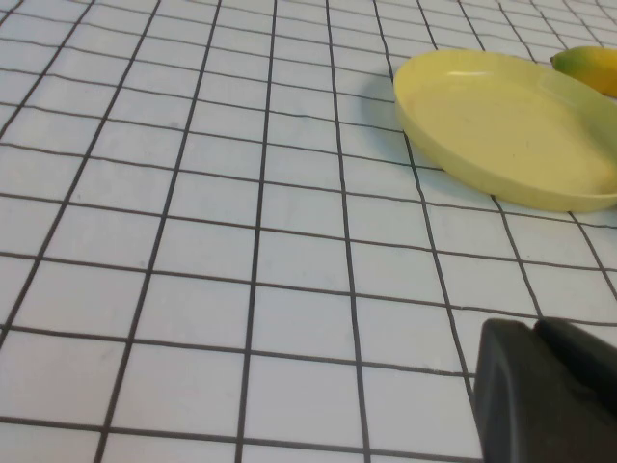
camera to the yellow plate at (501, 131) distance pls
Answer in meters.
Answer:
0.425 meters
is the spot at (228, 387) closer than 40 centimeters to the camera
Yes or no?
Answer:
yes
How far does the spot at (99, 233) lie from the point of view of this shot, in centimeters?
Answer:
28.5 centimeters
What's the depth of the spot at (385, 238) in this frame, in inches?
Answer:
12.6 inches
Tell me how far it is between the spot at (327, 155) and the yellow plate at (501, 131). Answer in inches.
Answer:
5.6 inches
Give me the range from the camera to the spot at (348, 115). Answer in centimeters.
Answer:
41.1 centimeters
